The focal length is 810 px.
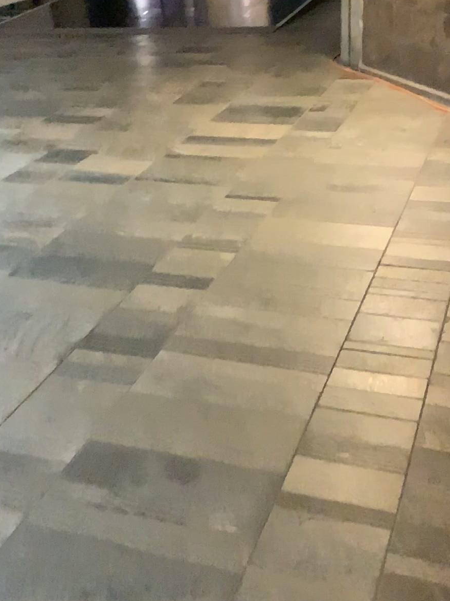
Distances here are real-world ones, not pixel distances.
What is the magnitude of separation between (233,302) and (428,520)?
1.28 m

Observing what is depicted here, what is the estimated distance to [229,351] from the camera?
280 cm

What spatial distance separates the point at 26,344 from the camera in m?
2.93

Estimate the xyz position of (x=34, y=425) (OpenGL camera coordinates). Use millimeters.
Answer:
(-583, -379, -2500)

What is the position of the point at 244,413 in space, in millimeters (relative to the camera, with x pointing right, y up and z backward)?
(60, -341, -2488)

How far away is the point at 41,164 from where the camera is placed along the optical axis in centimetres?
473

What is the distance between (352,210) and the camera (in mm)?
3818

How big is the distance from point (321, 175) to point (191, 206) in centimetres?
75

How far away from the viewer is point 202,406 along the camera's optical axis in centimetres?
253

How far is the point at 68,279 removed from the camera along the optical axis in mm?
3367

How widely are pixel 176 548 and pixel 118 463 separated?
37cm

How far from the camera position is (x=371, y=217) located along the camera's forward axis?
3724 mm

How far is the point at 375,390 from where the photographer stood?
255cm

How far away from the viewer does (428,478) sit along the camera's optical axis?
2176 millimetres

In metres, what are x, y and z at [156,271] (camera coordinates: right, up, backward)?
(-0.28, 0.12, -3.37)
